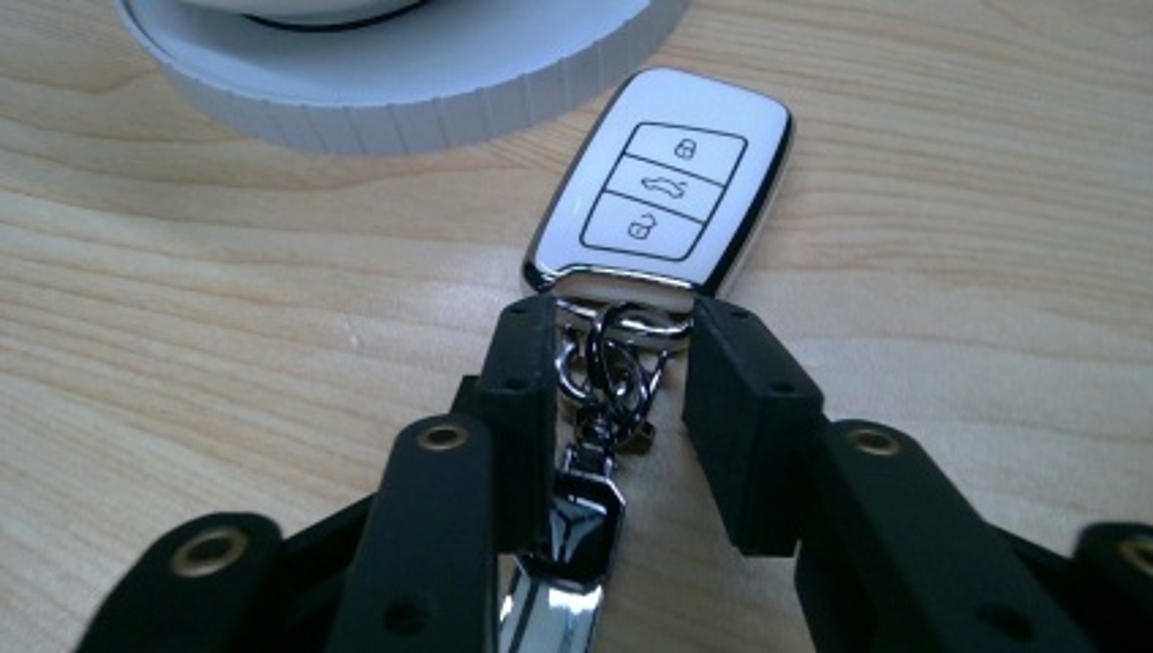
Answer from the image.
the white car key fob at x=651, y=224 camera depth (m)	0.111
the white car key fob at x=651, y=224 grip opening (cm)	3.6
